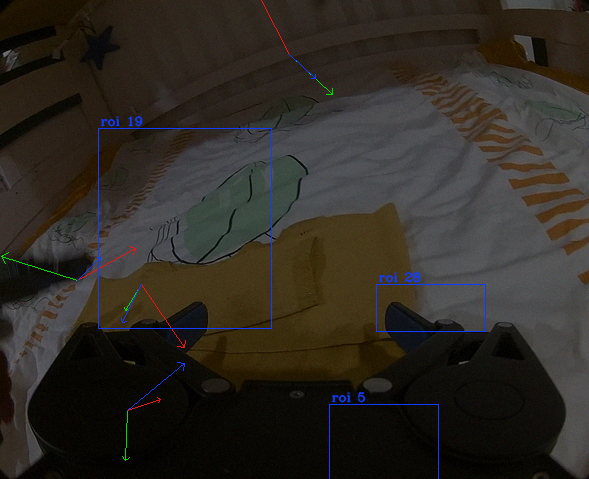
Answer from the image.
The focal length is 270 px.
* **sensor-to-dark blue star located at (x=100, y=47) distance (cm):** 78
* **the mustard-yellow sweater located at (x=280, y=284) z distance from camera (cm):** 23
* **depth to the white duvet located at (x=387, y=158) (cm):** 34
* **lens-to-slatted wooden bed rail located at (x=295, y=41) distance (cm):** 81
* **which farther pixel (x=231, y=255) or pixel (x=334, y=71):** pixel (x=334, y=71)
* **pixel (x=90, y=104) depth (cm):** 90
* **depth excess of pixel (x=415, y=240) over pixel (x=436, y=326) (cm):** 13
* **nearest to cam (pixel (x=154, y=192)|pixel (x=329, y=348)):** pixel (x=329, y=348)
